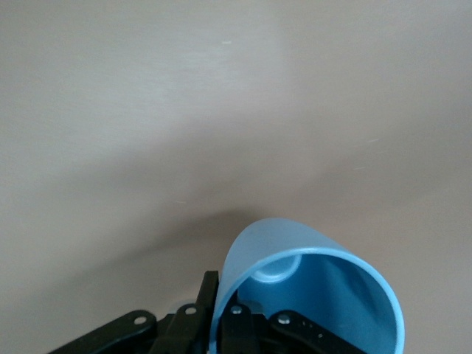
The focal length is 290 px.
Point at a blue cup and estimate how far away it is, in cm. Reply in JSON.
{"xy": [282, 265], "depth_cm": 22.9}
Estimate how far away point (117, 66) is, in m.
0.23
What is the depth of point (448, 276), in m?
0.35
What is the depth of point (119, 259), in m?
0.27
